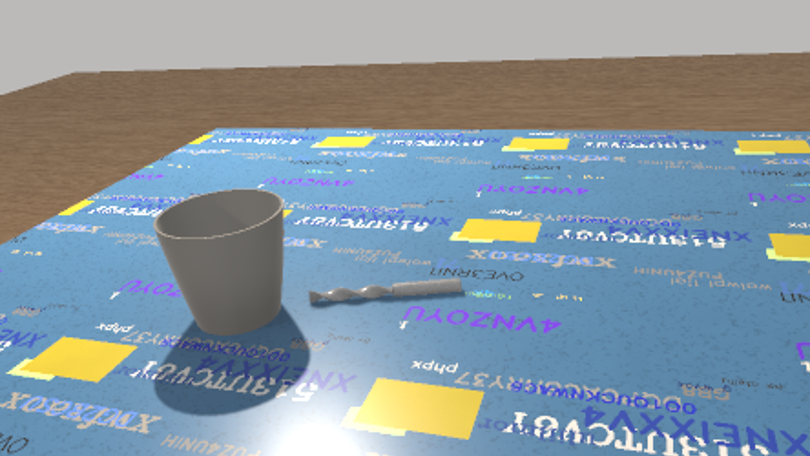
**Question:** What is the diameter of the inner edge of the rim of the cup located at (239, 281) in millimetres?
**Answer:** 70 mm

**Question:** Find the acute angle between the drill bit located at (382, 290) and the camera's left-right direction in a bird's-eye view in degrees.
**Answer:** 1°

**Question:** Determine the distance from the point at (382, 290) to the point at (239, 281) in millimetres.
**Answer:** 87 mm

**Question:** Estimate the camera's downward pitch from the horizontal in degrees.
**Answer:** 24°

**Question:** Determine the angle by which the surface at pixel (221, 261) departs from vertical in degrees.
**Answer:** 9°

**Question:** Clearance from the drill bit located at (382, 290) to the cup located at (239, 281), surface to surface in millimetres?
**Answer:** 16 mm

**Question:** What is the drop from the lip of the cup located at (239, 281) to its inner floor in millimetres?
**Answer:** 63 mm

